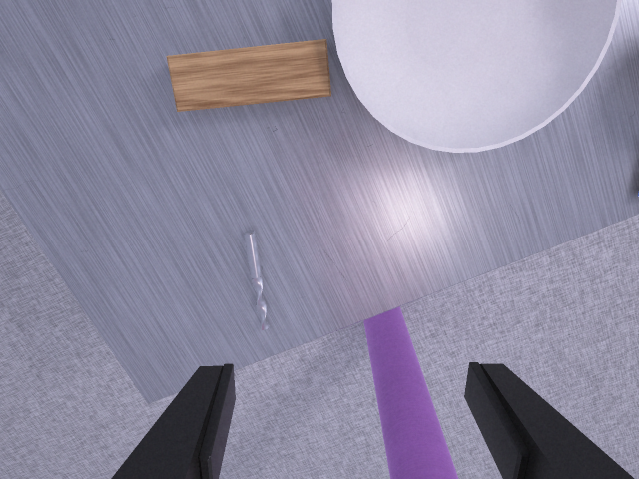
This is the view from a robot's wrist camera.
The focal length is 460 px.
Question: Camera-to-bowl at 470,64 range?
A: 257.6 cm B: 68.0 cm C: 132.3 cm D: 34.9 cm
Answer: D: 34.9 cm

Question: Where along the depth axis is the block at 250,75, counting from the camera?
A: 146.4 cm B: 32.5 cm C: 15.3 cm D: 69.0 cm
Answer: B: 32.5 cm

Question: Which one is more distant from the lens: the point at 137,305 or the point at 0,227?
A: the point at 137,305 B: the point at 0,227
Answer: B: the point at 0,227

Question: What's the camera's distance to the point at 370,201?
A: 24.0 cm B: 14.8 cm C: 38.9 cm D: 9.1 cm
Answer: C: 38.9 cm

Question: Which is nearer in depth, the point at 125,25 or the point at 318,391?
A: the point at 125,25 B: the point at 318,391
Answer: A: the point at 125,25

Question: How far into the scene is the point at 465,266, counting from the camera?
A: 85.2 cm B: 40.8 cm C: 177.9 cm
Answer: B: 40.8 cm

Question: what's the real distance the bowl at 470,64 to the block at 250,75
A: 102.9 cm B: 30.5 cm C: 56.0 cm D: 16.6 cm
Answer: D: 16.6 cm

